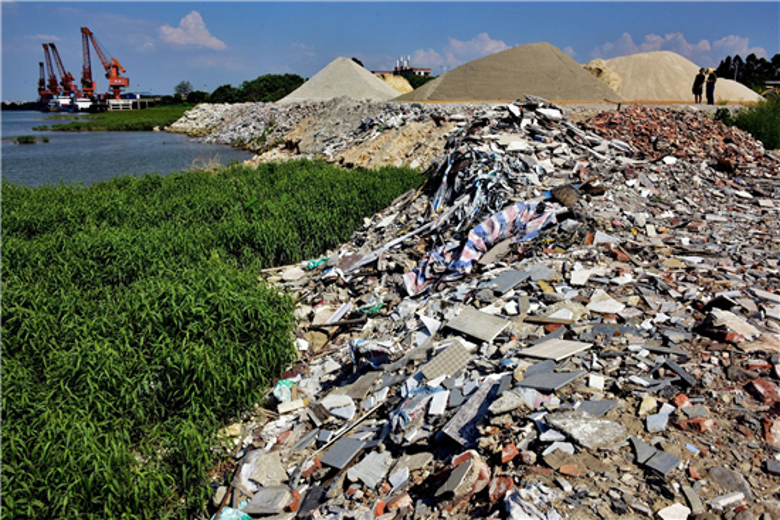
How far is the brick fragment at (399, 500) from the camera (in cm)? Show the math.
Edge pixels: (386, 505), (411, 498)
True span ≈ 16.3 cm
Span in the image = √((411 - 386)² + (505 - 498)²) = 26 px
Focal length ≈ 480 px
Depth = focal length × true span / span in the image = 480 × 16.3 / 26 = 300.9 cm
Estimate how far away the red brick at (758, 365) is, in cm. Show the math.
Edge pixels: (744, 366), (770, 365)
True span ≈ 19.4 cm
Span in the image = √((770 - 744)² + (366 - 365)²) = 26 px
Depth = focal length × true span / span in the image = 480 × 19.4 / 26 = 358.2 cm
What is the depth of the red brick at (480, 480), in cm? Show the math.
Edge pixels: (485, 463), (473, 493)
True span ≈ 19.7 cm
Span in the image = √((485 - 473)² + (493 - 463)²) = 32 px
Depth = focal length × true span / span in the image = 480 × 19.7 / 32 = 295.5 cm
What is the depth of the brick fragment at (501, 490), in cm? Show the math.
Edge pixels: (488, 498), (513, 477)
True span ≈ 18.4 cm
Span in the image = √((513 - 488)² + (498 - 477)²) = 33 px
Depth = focal length × true span / span in the image = 480 × 18.4 / 33 = 267.6 cm
